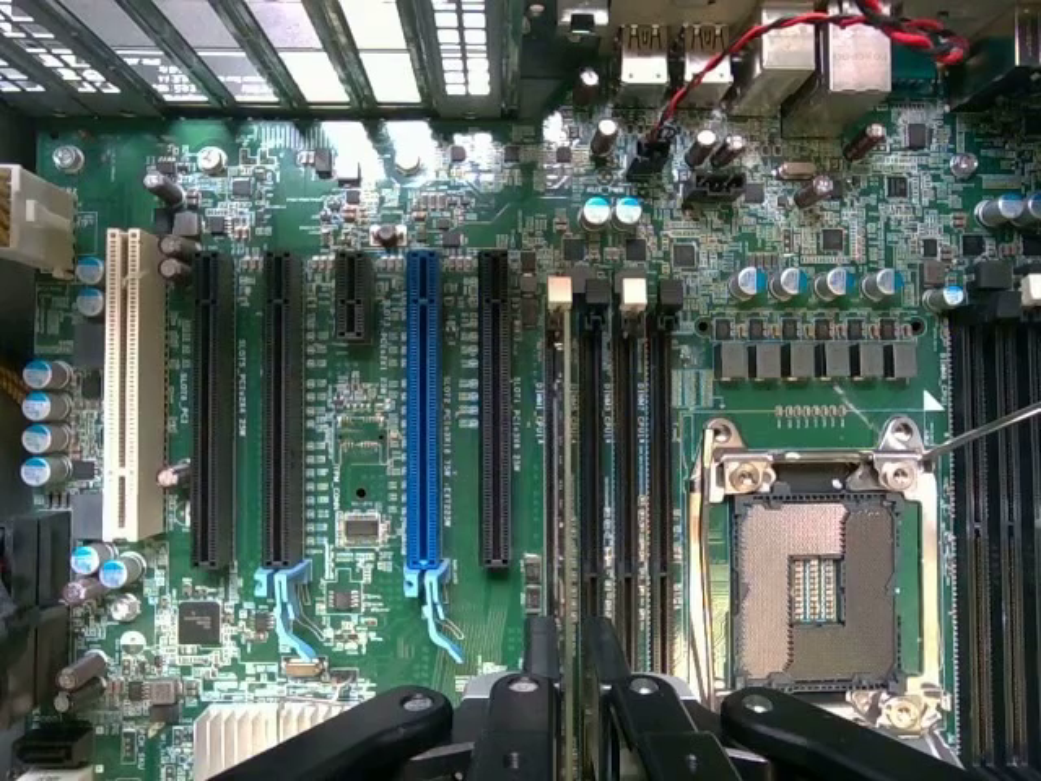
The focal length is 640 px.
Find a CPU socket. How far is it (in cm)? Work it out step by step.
Pixel: (815, 584)
Edges: (814, 691), (817, 495)
Size in the image = sqrt((817 - 814)**2 + (691 - 495)**2) = 196 px
Actual size ~ 5.8 cm
Depth = focal length * actual size / size in the image = 640 * 5.8 / 196 = 18.9 cm
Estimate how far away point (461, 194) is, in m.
0.19
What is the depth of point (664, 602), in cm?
18.9
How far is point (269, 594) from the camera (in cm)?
17.4
